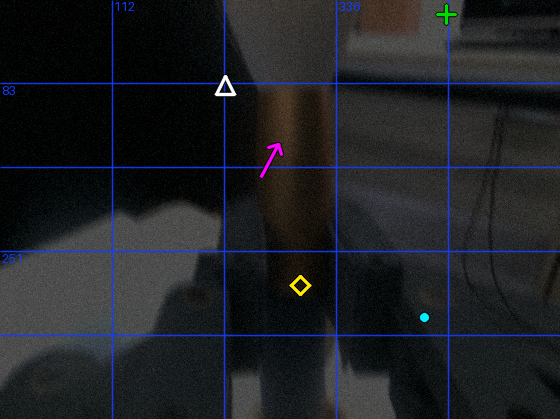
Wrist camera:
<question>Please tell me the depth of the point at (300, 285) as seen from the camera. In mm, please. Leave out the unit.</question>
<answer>92</answer>
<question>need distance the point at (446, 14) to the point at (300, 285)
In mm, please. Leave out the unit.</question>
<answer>1944</answer>
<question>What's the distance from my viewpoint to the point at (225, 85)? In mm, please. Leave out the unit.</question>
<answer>1266</answer>
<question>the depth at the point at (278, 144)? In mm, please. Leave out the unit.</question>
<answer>87</answer>
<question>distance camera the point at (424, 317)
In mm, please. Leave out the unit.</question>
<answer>65</answer>
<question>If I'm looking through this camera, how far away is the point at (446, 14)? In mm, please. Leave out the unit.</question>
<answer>1712</answer>
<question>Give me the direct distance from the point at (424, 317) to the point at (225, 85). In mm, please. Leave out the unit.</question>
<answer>1283</answer>
